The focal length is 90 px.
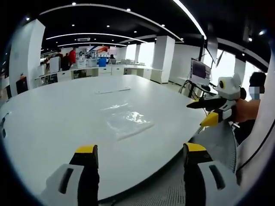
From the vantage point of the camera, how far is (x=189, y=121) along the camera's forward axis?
0.434 m

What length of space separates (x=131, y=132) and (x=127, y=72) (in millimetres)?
3959

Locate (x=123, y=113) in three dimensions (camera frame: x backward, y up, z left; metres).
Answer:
(-0.425, -0.052, 0.077)

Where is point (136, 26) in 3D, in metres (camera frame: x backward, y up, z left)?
(-3.159, 3.654, 0.164)

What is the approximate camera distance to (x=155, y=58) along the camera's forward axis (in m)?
4.483

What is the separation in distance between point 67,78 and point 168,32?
15.050 ft

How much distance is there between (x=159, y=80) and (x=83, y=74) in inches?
168.12

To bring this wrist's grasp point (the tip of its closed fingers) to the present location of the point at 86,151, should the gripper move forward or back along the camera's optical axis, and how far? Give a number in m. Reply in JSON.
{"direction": "back", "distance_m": 0.045}

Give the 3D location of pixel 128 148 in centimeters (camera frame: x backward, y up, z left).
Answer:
(-25.8, -14.2, 3.5)

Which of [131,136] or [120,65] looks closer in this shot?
[131,136]

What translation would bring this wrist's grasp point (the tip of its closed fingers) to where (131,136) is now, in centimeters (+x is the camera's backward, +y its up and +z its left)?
(-18.2, -6.8, 2.6)

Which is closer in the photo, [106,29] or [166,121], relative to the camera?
[166,121]

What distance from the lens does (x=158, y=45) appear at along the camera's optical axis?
4127mm

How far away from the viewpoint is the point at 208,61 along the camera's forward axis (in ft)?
9.991

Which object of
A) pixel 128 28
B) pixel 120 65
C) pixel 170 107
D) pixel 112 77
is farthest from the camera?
pixel 128 28

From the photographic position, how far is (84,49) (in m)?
5.134

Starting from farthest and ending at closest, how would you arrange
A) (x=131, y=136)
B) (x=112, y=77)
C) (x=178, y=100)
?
(x=112, y=77), (x=178, y=100), (x=131, y=136)

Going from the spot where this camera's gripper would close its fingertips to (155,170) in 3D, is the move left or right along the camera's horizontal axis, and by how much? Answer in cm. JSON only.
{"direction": "right", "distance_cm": 4.5}

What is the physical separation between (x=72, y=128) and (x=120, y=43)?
7.349 metres

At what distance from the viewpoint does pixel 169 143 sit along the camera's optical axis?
290mm

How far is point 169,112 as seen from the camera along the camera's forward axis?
0.491 meters

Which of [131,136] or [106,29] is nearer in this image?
[131,136]

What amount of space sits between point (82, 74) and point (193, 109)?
5.428 meters

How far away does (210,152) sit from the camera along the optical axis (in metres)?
0.158

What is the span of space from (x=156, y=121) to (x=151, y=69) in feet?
10.997

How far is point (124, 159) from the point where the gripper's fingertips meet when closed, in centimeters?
15.1

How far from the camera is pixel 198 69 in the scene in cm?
78.3
